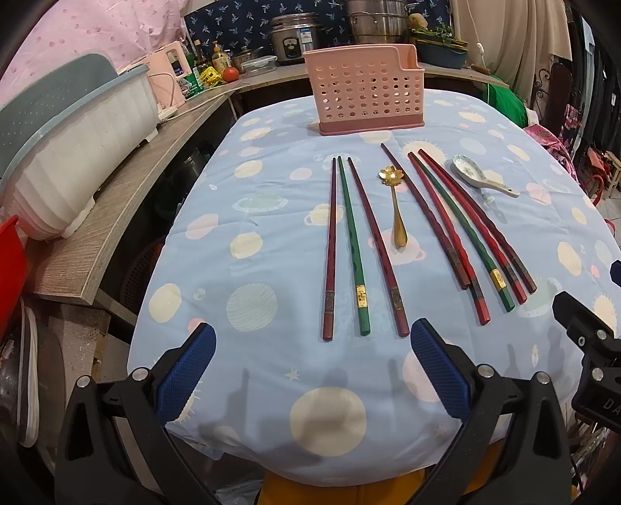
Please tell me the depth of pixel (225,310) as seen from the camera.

About 19.8 centimetres

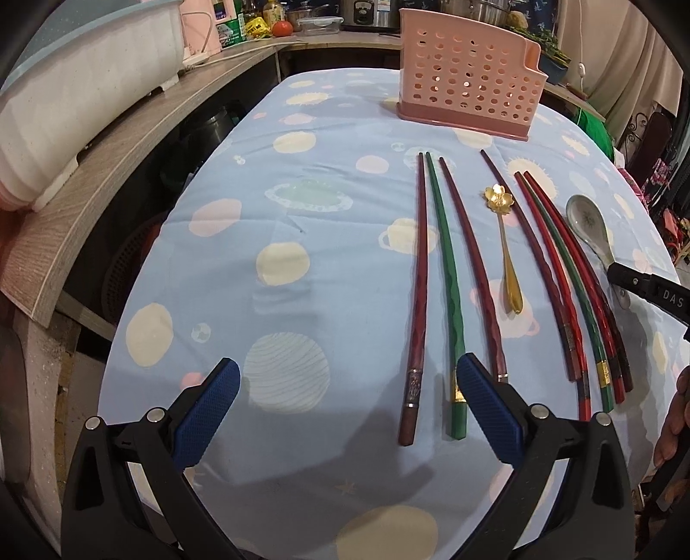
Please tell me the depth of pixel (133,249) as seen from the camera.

About 43.4 centimetres

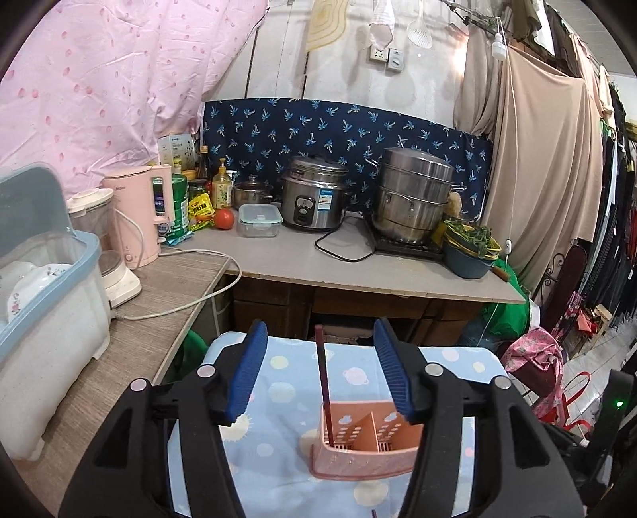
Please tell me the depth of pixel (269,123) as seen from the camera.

About 97.3 centimetres

